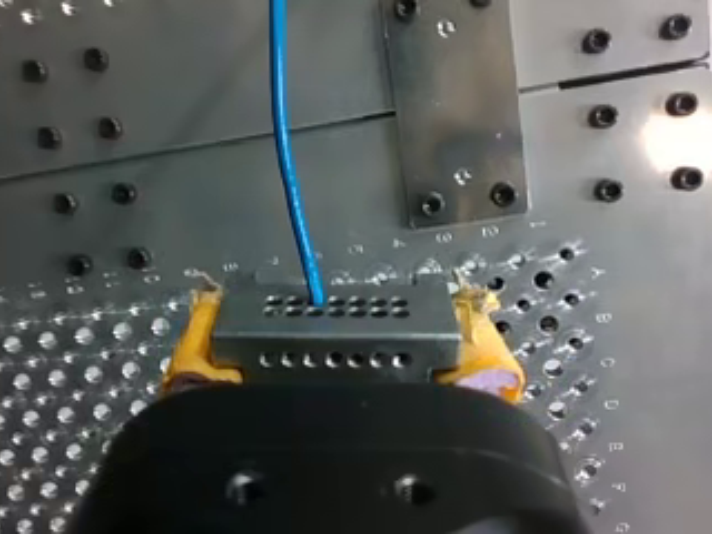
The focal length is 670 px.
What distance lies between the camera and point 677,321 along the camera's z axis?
12.19 inches

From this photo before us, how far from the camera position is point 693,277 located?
0.306 meters

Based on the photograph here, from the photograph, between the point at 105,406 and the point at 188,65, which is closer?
the point at 188,65

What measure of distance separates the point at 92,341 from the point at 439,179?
20.1cm

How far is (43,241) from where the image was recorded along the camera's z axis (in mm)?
349

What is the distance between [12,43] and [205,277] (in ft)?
0.494

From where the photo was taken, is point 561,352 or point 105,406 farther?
point 105,406

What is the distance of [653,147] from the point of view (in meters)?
0.300

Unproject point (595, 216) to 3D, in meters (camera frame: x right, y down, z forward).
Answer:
(0.108, -0.023, 0.308)

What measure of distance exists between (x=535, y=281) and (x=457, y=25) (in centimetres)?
12.1

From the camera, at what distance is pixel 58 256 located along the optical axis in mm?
349

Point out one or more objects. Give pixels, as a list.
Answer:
- grey connector (332,319)
- blue cable (290,167)

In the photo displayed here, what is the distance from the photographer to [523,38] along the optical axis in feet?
0.987

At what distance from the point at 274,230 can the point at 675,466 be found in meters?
0.222

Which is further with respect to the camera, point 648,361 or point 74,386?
point 74,386

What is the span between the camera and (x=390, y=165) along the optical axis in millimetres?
317

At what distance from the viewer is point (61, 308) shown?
1.160 feet

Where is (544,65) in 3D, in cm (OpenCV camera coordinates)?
(8.3, -8.9, 30.1)
